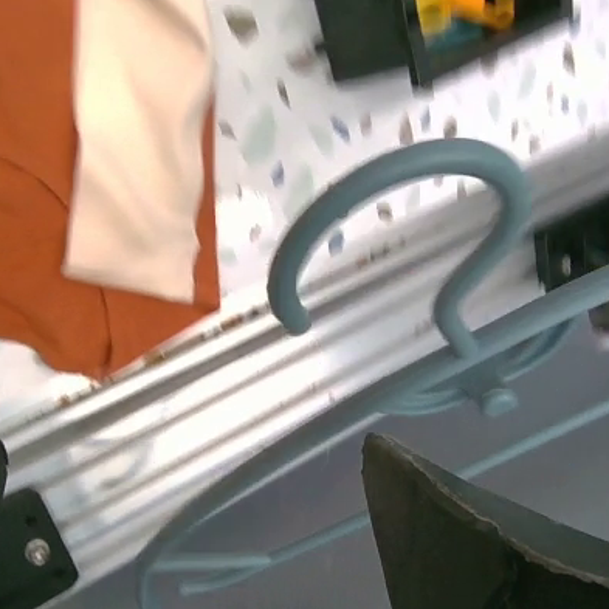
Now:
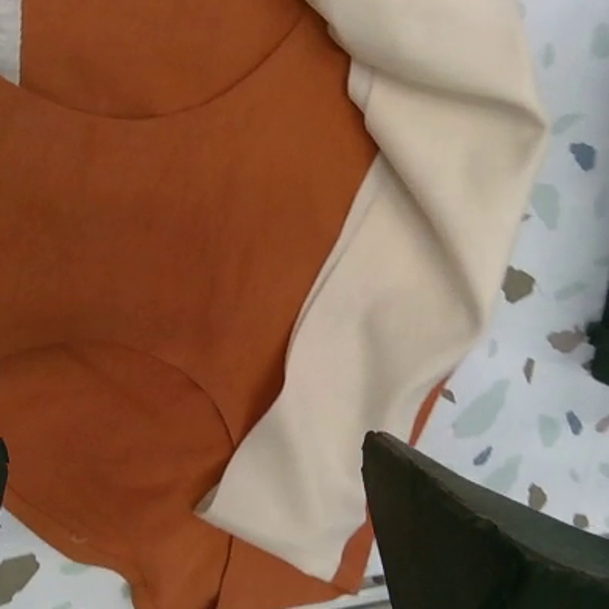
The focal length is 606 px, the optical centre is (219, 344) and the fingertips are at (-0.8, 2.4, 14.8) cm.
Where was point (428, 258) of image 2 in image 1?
[150, 12]
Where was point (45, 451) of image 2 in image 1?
out of view
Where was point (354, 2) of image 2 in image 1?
out of view
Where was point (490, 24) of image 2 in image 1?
out of view
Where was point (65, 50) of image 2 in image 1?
out of view
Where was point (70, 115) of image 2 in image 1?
out of view
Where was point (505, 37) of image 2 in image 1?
out of view
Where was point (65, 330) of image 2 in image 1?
out of view
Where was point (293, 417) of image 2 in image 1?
[102, 170]
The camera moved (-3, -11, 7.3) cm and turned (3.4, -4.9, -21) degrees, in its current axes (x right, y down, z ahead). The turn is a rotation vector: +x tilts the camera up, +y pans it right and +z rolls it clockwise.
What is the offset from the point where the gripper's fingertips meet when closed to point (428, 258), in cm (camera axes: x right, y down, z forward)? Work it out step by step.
In image 1: (150, 12)
Lens distortion: small
Corrected for the turn = (150, 12) rotated by (-3.4, 4.9, 21) degrees = (316, 63)
Parallax in y = 63 − 258 = -195 px
Pixels from centre = 63 − 344 = -281 px
Depth = (focal length × move down − pixels from centre × move ahead) ÷ parallax = (606 × (-11) − (-281) × 7.3) ÷ (-195) = (-6666 − (-2051.3)) ÷ (-195) = -4614.7 ÷ (-195) = 23.7 cm
Right of the camera = (x − centre x) × depth ÷ focal length = (428 − 219) × 23.7 ÷ 606 = 8.2 cm
Down from the camera = (y − centre y) × depth ÷ focal length = (258 − 344) × 23.7 ÷ 606 = -3.4 cm
From the fingertips = (right, down, depth) − fingertips = (8.2, -3.4, 23.7) − (-0.8, 2.4, 14.8) = (9.0, -5.8, 8.9) cm
Between the fingers? no
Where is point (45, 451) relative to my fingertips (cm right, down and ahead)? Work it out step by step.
In image 1: out of view, so can't triangulate
Depth by eye ≈ 22.5 cm
Right of the camera = (x − centre x) × depth ÷ focal length = (45 − 219) × 22.5 ÷ 606 = -6.5 cm
Down from the camera = (y − centre y) × depth ÷ focal length = (451 − 344) × 22.5 ÷ 606 = 4.0 cm
From the fingertips = (right, down, depth) − fingertips = (-6.5, 4.0, 22.5) − (-0.8, 2.4, 14.8) = (-5.7, 1.6, 7.7) cm
Between the fingers? no
